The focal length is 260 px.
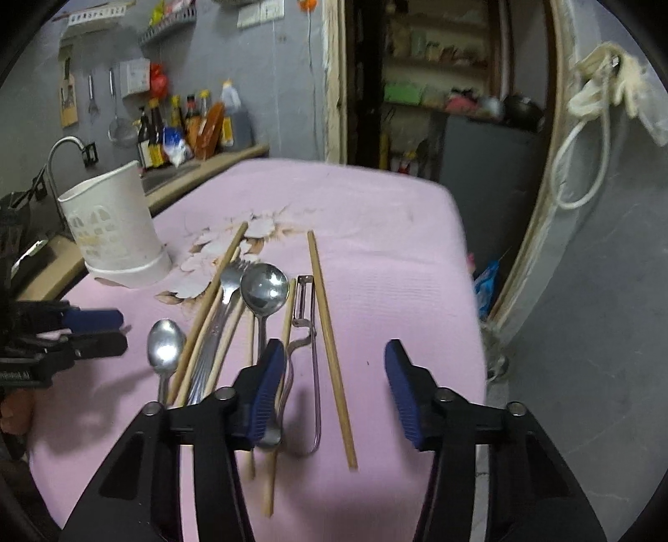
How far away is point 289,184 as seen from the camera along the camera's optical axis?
41.2 centimetres

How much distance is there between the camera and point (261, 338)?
18.1 centimetres

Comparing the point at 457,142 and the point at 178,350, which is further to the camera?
the point at 457,142

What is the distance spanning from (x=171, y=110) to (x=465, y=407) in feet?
3.85

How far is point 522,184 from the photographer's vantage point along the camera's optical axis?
852 mm

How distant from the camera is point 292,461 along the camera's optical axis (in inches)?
4.43

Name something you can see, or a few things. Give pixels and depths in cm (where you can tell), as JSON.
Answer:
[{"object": "peeler", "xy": [303, 309], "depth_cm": 20.2}, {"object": "fork", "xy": [228, 279], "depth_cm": 22.7}, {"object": "big spoon", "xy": [265, 288], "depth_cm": 20.9}, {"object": "lone chopstick", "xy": [330, 346], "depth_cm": 16.7}, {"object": "doorway", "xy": [439, 84], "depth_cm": 134.9}, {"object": "sink tap", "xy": [71, 139]}]

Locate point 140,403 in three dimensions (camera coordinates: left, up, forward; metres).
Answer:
(0.135, -0.088, 0.128)

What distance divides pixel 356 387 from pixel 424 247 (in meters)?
0.17

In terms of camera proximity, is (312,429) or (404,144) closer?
(312,429)

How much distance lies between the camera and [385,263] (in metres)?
0.24

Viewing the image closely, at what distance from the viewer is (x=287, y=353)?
6.70 inches

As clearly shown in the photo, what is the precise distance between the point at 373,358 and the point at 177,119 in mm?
1010

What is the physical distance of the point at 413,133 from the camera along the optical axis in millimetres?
1639

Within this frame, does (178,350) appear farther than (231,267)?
No

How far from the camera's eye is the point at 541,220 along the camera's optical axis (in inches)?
23.72

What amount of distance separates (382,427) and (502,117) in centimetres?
133.2

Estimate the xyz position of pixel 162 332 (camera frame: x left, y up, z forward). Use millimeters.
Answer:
(131, -42, 166)
